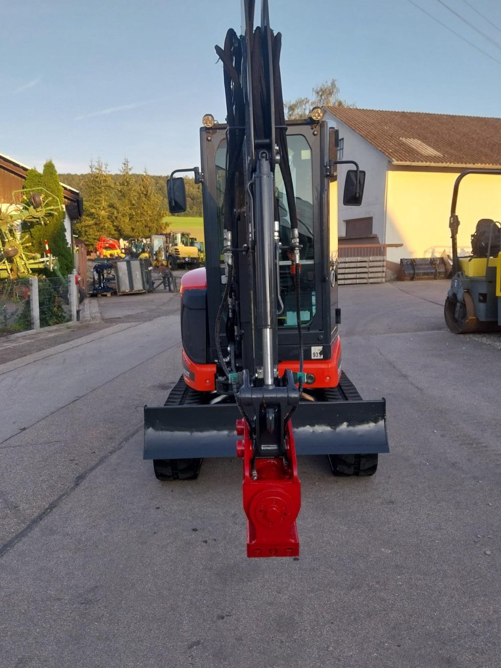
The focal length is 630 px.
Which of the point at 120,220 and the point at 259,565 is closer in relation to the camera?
the point at 259,565

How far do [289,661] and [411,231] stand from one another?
24.9 m

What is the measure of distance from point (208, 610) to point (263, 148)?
2511 mm

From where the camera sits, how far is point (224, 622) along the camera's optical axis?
307 centimetres

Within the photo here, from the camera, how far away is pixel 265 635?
296 cm

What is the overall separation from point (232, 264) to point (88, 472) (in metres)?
2.14

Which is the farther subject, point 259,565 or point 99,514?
point 99,514

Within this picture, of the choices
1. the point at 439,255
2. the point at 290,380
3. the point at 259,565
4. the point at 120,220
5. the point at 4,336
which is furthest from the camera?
the point at 120,220

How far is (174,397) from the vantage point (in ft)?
17.7

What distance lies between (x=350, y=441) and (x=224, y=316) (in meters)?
1.33

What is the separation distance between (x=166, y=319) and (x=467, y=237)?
16.5 metres

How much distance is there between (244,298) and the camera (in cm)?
452

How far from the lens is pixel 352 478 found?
191 inches

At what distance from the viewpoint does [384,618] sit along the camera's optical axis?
3066mm

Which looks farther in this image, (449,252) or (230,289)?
(449,252)

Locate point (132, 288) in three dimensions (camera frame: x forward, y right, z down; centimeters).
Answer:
(2522, -473, -182)

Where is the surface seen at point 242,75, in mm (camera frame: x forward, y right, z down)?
(3927, -48, -1624)

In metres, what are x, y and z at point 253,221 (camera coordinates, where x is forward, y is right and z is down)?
(3.38, 0.02, -0.60)

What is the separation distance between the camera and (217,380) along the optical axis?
16.7ft

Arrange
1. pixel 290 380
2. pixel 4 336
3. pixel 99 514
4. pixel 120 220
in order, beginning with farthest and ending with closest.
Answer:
pixel 120 220 → pixel 4 336 → pixel 99 514 → pixel 290 380

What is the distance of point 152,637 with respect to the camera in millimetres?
2962

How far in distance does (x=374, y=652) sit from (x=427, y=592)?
59 cm

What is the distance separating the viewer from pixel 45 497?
469 centimetres
